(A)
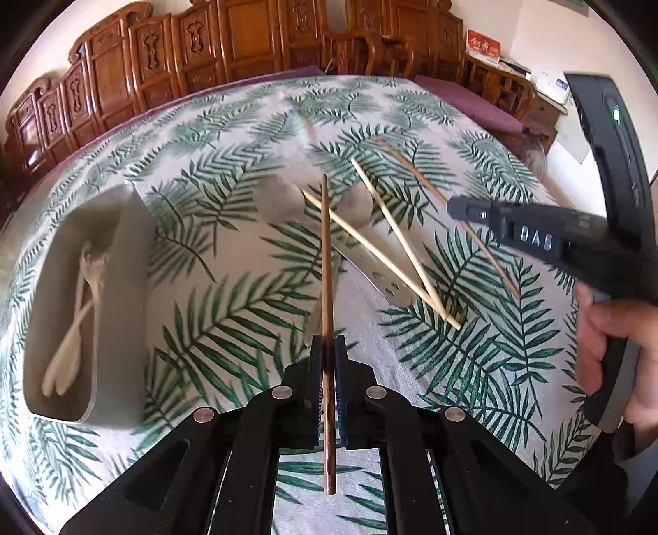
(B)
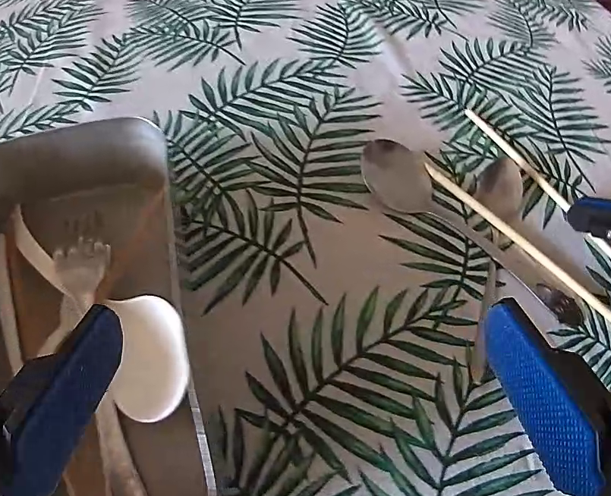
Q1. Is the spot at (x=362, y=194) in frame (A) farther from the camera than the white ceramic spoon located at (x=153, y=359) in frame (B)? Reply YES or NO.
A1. YES

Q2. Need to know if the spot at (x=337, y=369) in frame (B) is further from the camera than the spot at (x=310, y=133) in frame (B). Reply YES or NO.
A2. NO

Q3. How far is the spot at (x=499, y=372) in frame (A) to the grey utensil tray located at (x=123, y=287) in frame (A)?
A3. 277 mm

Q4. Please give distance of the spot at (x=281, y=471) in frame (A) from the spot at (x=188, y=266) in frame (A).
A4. 166 mm

